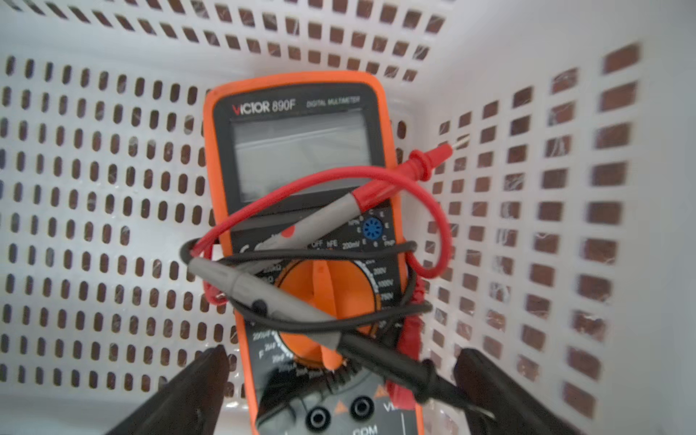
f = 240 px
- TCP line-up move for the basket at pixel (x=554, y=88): Right 0.073 m, up 0.088 m.
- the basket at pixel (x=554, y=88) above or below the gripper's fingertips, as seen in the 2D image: Above.
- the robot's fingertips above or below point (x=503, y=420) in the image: Above.
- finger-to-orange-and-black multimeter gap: 0.089 m.
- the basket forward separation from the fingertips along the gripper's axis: 0.032 m.
